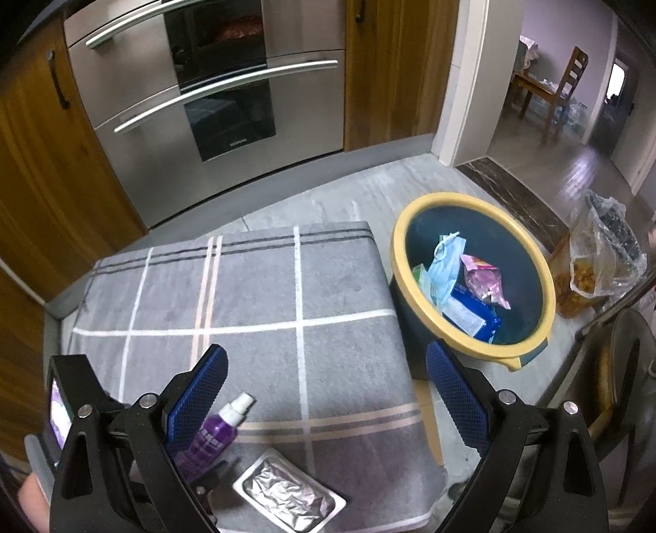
Q1. What's the depth of point column 241, row 195 in this frame? Give it in m.
A1. 0.662m.

Q2. Of point column 361, row 472 and point column 276, row 332, which has the smaller depth?
A2. Point column 361, row 472.

Q3. point column 300, row 282 vs point column 479, row 196, which is further away
A3. Point column 479, row 196.

Q4. From the viewpoint of this shot, is point column 251, row 288 under 0.14m away? Answer yes or no.
A4. No.

Q5. In this photo, does point column 140, row 377 lie less than 0.2m from the point the shot was taken from? Answer yes or no.
A5. No.

